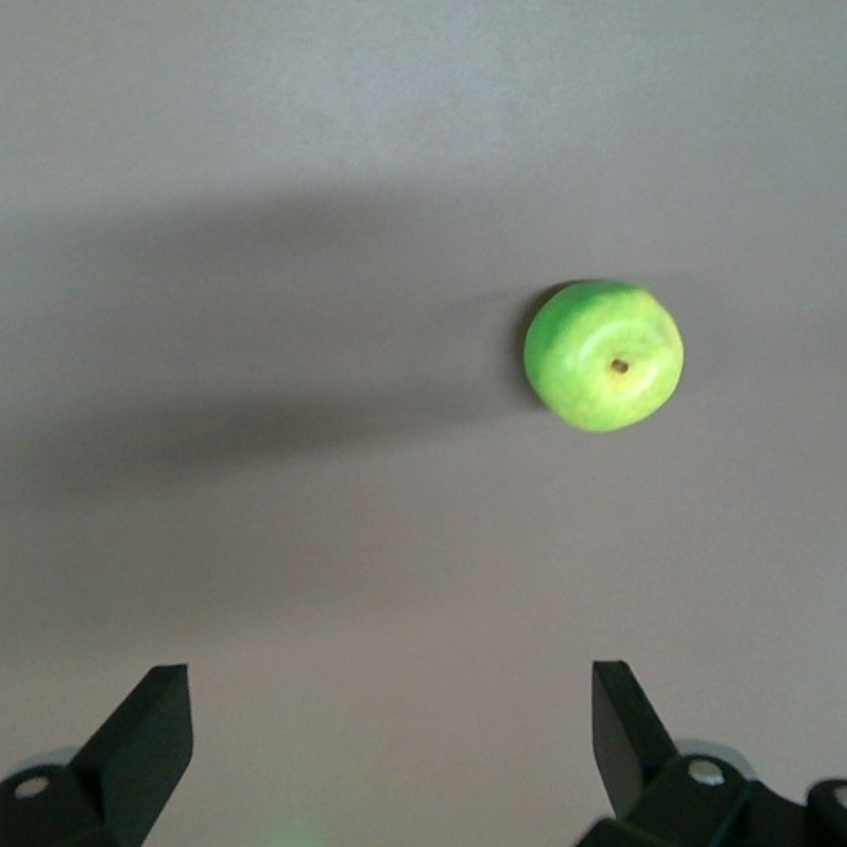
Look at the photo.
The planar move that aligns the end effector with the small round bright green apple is 96 mm right and 76 mm up.
